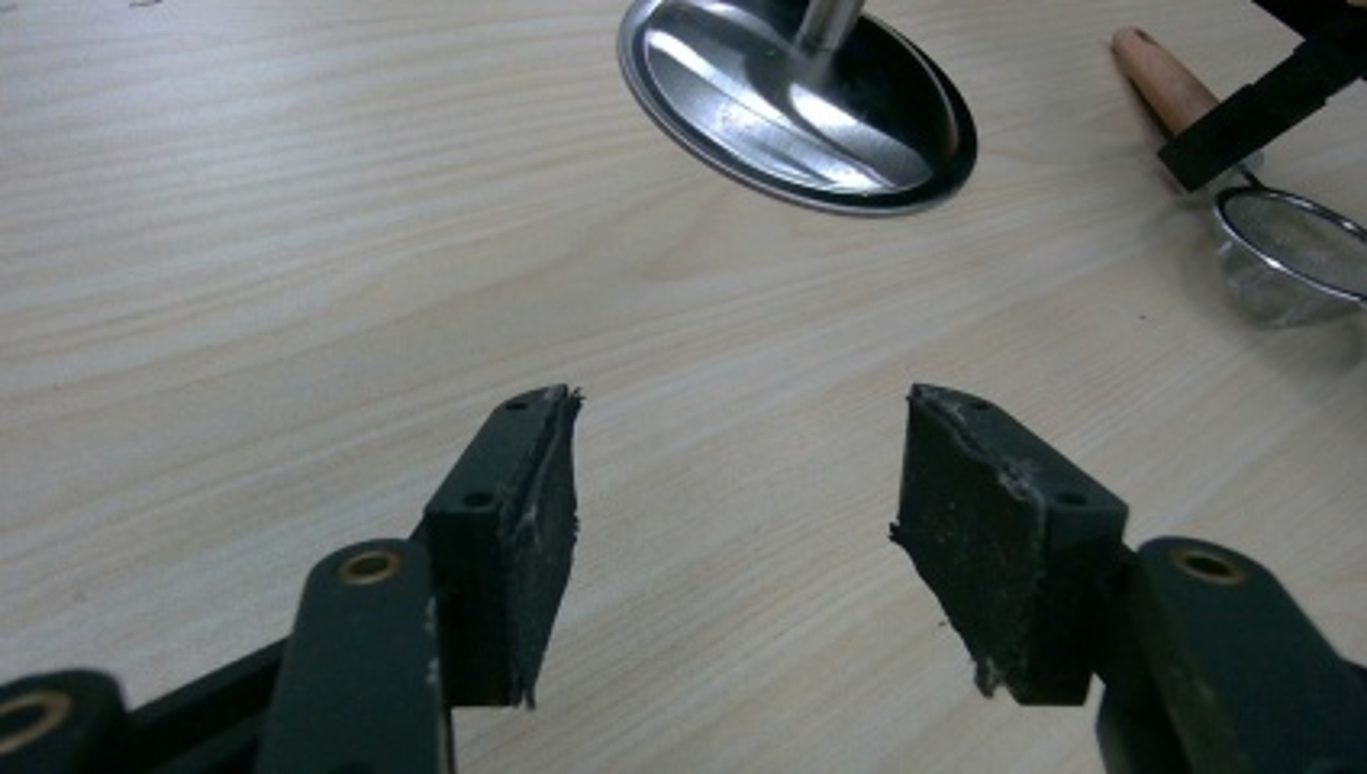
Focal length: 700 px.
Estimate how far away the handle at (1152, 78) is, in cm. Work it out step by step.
Physical span ≈ 2.5 cm
Opposite edges: (1136, 91), (1177, 59)
Span in the image = √((1177 - 1136)² + (91 - 59)²) = 52 px
Depth = focal length × physical span / span in the image = 700 × 2.5 / 52 = 33.7 cm
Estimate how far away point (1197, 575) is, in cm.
6.3
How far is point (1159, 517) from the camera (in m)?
0.206
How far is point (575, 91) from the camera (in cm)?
24.1
